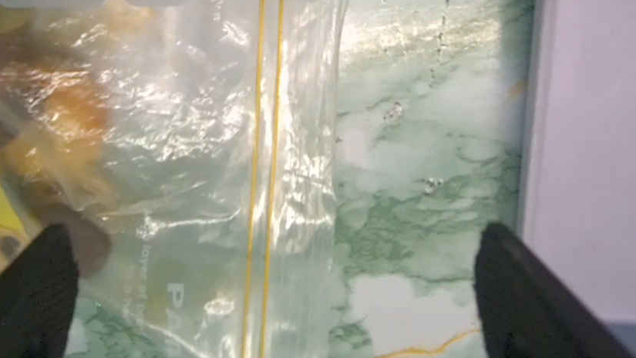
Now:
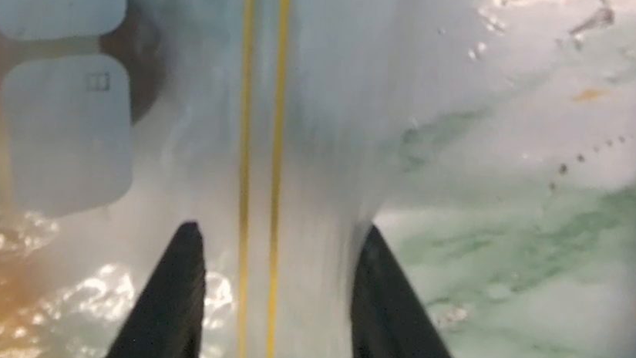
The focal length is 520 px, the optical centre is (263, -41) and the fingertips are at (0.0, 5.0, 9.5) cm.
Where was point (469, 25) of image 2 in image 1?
out of view
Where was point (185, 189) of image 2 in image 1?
[224, 4]
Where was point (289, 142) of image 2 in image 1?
out of view
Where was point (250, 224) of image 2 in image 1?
[264, 35]
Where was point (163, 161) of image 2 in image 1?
out of view
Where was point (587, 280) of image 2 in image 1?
[477, 73]
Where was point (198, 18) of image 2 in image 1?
out of view
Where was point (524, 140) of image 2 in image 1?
out of view
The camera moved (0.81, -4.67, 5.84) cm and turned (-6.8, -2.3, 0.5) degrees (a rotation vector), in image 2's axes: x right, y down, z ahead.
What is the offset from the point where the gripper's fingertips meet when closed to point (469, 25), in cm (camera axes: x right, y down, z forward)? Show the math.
Same point in image 1: out of view, so can't triangulate
Depth ≈ 8.5 cm
Right of the camera = (x − centre x) × depth ÷ focal length = (469 − 263) × 8.5 ÷ 520 = 3.4 cm
Down from the camera = (y − centre y) × depth ÷ focal length = (25 − (-41)) × 8.5 ÷ 520 = 1.1 cm
Offset = (right, down, depth) − fingertips = (3.4, 1.1, 8.5) − (0.0, 5.0, 9.5) = (3.4, -3.9, -1.0) cm
Between the fingers? no
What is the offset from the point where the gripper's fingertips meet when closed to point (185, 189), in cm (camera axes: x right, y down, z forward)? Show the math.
Same point in image 1: (224, 4)
Lens distortion: small
Corrected for the turn = (224, 4) rotated by (6.8, 2.3, -0.5) degrees = (245, -58)
Disparity in y = -58 − 189 = -247 px
Pixels from centre = -58 − (-41) = -17 px
Depth = (focal length × move down − pixels from centre × move ahead) ÷ disparity = (520 × (-4.67) − (-17) × 5.84) ÷ (-247) = (-2428.4 − (-99.28)) ÷ (-247) = -2329.12 ÷ (-247) = 9.4 cm
Right of the camera ≈ -1.4 cm
Down from the camera ≈ 3.9 cm
Offset = (right, down, depth) − fingertips = (-1.4, 3.9, 9.4) − (0.0, 5.0, 9.5) = (-1.4, -1.1, -0.1) cm
Between the fingers? maybe
